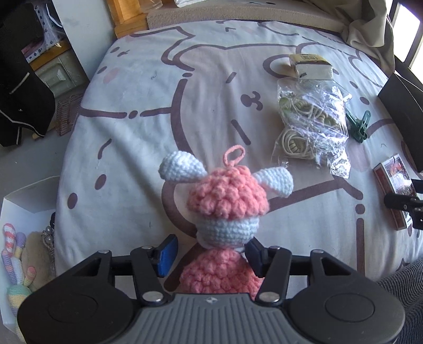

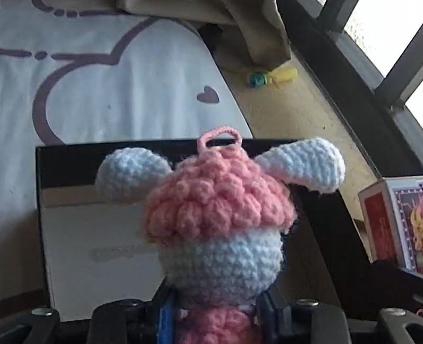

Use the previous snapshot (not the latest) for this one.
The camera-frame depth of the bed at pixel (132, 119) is 222 millimeters.
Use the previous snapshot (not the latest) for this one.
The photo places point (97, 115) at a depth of 232 millimeters.
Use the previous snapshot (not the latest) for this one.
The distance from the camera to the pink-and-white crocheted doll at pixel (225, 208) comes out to 113 millimeters.
